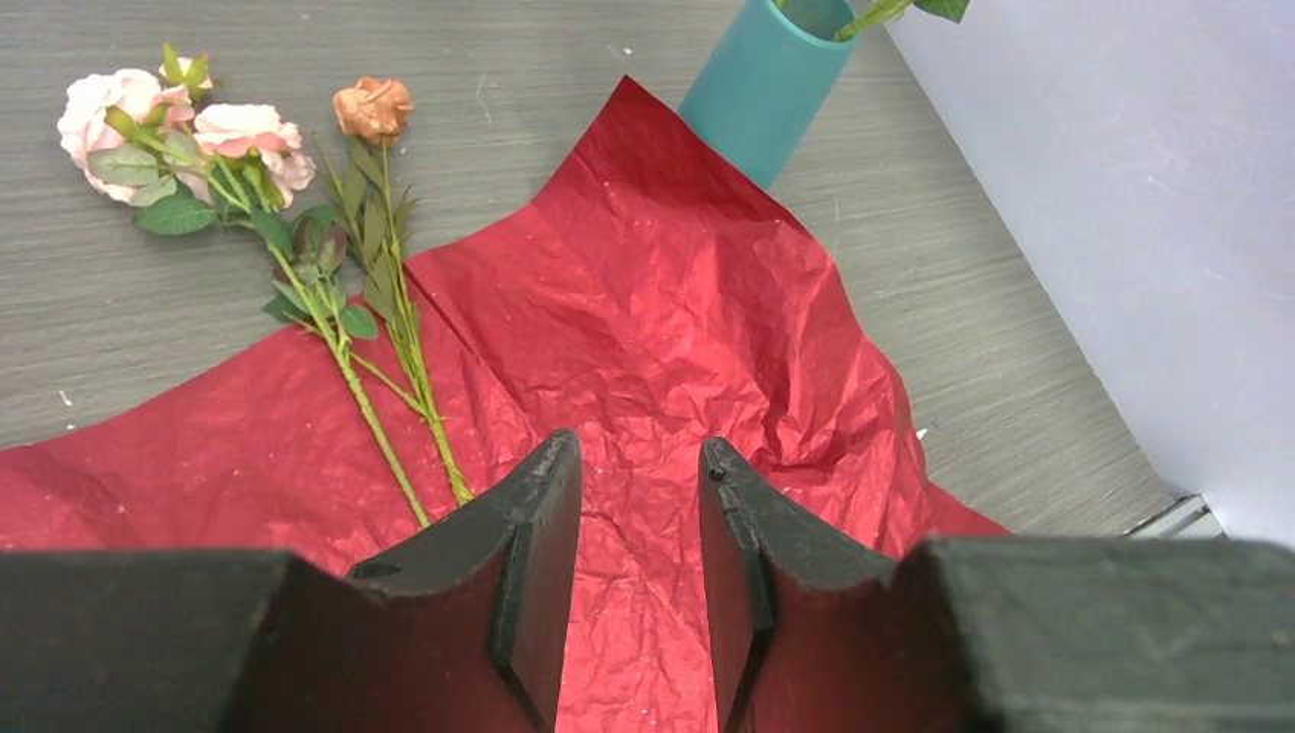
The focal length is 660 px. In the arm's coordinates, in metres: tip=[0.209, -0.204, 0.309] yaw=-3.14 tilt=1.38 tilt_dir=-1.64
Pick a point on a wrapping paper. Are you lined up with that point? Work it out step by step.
Wrapping paper: at (640, 321)
Where the gripper would land if it went straight down: (463, 620)
Offset right in the image ≈ 0.101 m
Offset up in the image ≈ 0.221 m
Image right, in the arm's axes = (cos(yaw), sin(yaw)) = (cos(-3.14), sin(-3.14)) = (-1.000, -0.002)
Image up, in the arm's axes = (-sin(yaw), cos(yaw)) = (0.002, -1.000)
Move = offset right × image right + offset up × image up = 0.101 × (-1.000, -0.002) + 0.221 × (0.002, -1.000) = (-0.101, -0.221) m
Goal = tip + move = (0.209, -0.204) + (-0.101, -0.221) = (0.108, -0.425) m
Length of the move = √((-0.101)² + (-0.221)²) = 0.243 m
Lined up (within 0.02 m)? 0.243 ≥ 0.02, so no
